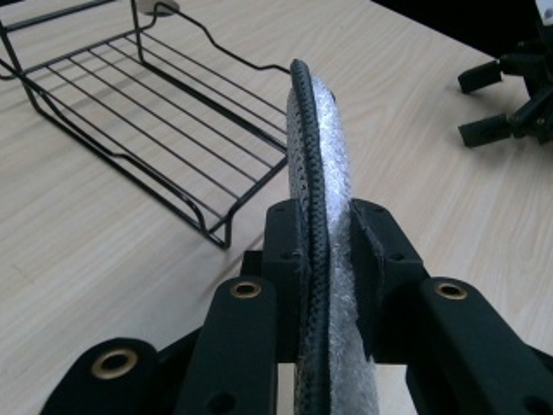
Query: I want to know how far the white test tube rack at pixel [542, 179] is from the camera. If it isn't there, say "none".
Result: none
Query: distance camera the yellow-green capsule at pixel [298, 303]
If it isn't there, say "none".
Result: none
